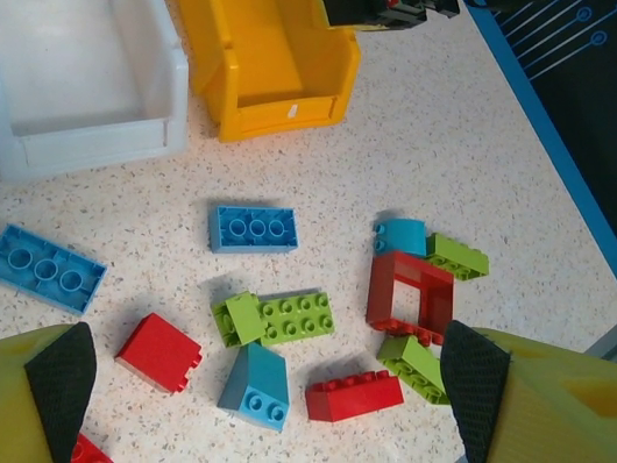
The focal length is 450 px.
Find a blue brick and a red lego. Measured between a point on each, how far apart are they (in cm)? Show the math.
Blue brick: at (238, 229), depth: about 33.9 cm
Red lego: at (158, 351), depth: about 27.1 cm
Gap across the image: about 8.0 cm
Depth gap = 33.9 - 27.1 = 6.8 cm
Total distance = sqrt(gap across the image^2 + depth gap^2) = sqrt(8.0^2 + 6.8^2) = 10.5 cm
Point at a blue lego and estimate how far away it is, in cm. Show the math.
Position in the image: (23, 260)
Opposite edges: (32, 294), (54, 244)
Apparent span = sqrt((54 - 32)^2 + (294 - 244)^2) = 55 px
Physical span: about 3.1 cm
Distance from the camera = focal length * physical span / apparent span = 450 * 3.1 / 55 = 25.4 cm
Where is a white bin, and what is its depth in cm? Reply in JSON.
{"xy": [80, 58], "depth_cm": 35.1}
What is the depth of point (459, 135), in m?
0.519
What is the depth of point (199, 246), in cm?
33.9
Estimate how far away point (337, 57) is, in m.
0.378
